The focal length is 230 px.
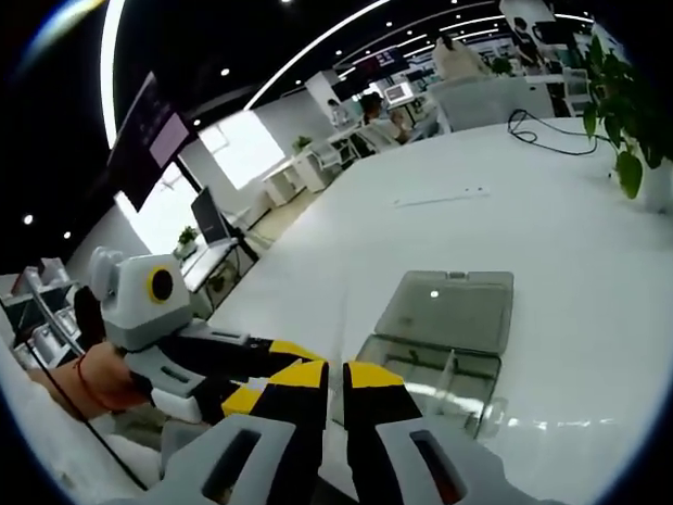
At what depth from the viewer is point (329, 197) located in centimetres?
95.2

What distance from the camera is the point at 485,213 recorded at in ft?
1.216

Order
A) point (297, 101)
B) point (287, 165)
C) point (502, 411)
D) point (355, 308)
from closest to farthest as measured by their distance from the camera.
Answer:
point (502, 411) → point (355, 308) → point (287, 165) → point (297, 101)

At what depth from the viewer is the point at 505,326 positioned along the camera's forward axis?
0.608 ft

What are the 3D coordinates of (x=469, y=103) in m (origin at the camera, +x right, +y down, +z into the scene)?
(0.710, -0.806, 0.890)

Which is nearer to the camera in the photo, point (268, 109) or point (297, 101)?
point (268, 109)

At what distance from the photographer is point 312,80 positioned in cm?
466.0

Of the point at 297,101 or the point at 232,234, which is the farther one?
the point at 297,101

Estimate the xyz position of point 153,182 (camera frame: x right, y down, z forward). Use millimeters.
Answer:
(-754, -294, 696)

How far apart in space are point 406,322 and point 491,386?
135mm

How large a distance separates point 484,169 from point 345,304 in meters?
0.491

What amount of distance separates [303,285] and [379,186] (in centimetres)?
44.0

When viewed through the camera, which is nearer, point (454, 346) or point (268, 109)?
point (454, 346)

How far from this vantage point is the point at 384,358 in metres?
0.268

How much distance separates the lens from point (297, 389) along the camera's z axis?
0.076 m

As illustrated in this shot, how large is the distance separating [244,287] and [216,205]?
32.7 cm

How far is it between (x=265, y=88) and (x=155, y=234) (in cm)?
403.8

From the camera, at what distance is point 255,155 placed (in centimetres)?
497.3

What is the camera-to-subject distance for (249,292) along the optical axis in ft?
2.151

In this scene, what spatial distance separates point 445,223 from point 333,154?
3.349 meters

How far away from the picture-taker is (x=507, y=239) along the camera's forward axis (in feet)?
0.973

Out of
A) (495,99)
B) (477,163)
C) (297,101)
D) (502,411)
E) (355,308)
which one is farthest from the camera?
(297,101)

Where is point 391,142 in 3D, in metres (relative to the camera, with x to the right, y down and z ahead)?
(0.477, -0.961, 1.812)
